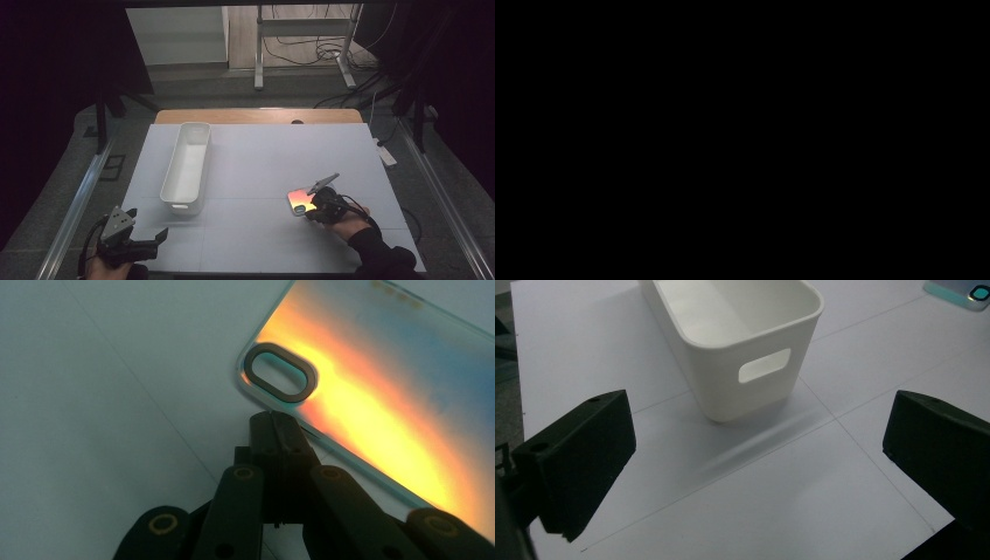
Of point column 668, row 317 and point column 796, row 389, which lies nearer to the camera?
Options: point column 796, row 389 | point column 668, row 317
point column 668, row 317
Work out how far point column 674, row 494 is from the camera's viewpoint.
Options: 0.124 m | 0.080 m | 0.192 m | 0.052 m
0.192 m
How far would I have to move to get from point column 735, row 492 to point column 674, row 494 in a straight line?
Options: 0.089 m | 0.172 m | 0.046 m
0.046 m
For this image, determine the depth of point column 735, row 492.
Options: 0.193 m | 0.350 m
0.193 m
